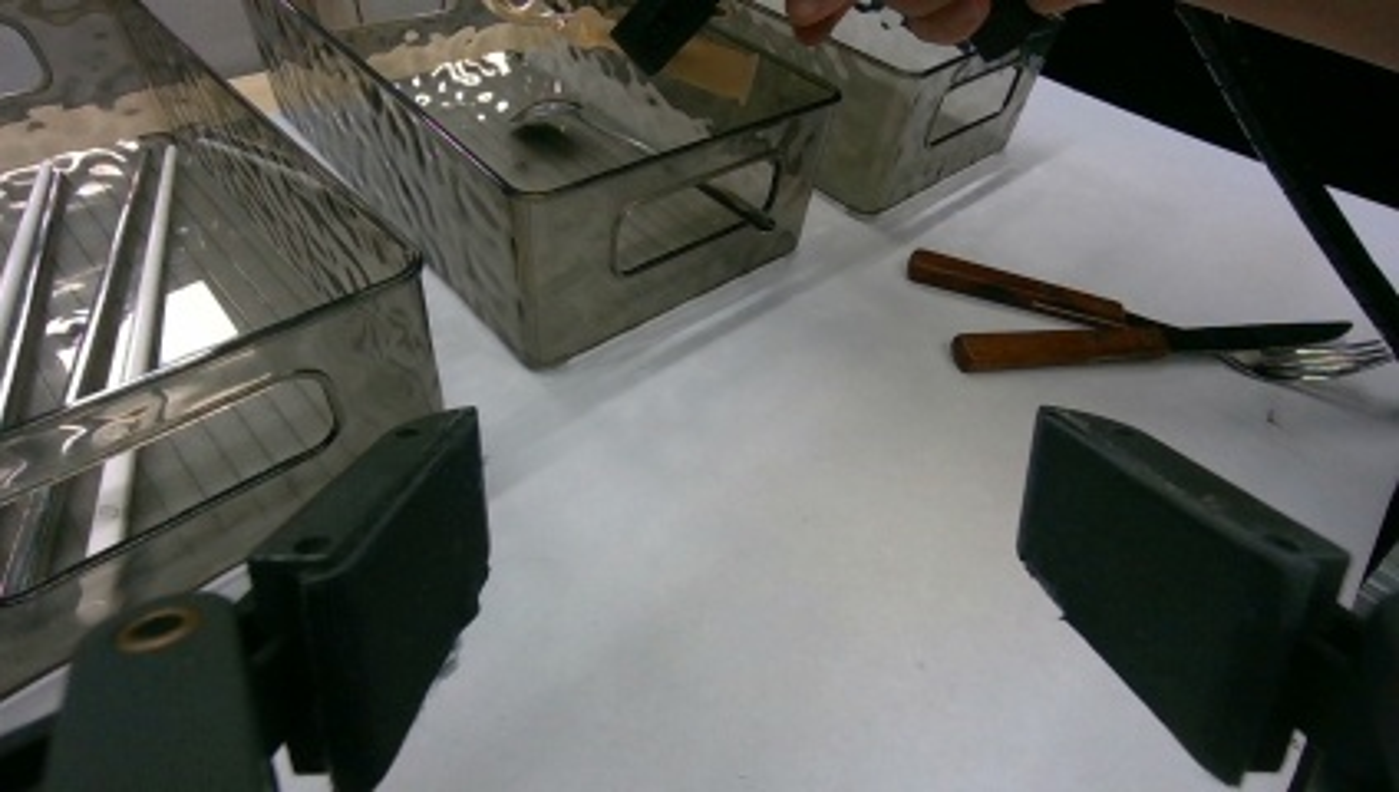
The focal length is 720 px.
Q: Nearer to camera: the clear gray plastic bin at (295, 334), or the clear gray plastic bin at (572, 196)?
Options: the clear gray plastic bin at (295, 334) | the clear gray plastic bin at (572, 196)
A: the clear gray plastic bin at (295, 334)
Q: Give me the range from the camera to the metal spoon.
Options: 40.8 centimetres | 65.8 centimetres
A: 40.8 centimetres
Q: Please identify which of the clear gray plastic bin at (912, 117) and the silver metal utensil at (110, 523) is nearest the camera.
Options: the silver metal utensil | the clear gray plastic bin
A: the silver metal utensil
